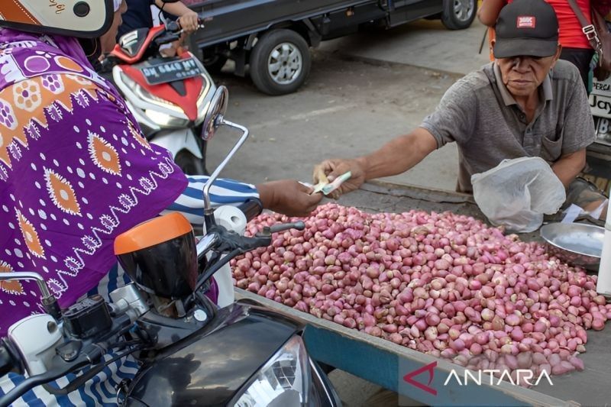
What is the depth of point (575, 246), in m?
2.744
